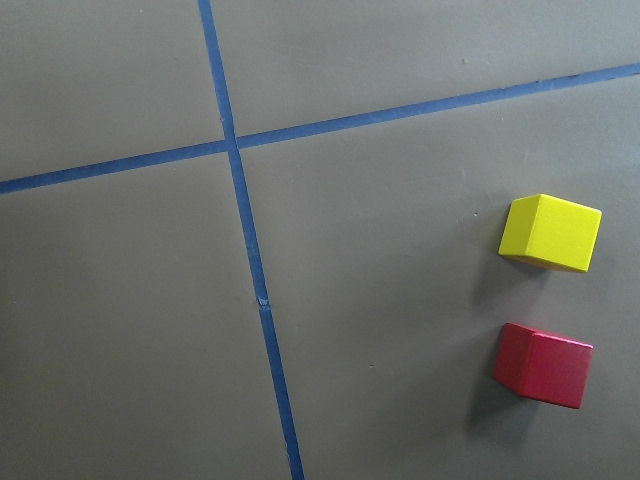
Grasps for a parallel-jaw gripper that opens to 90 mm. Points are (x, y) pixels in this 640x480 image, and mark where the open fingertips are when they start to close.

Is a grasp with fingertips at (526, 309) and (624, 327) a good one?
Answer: No

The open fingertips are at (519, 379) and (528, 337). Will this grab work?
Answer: No

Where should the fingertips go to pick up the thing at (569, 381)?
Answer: [[525, 403], [550, 320]]

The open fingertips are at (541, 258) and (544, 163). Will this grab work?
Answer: No

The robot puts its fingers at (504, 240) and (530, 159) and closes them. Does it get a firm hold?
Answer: No

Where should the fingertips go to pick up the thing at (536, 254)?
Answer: [[535, 280], [536, 184]]

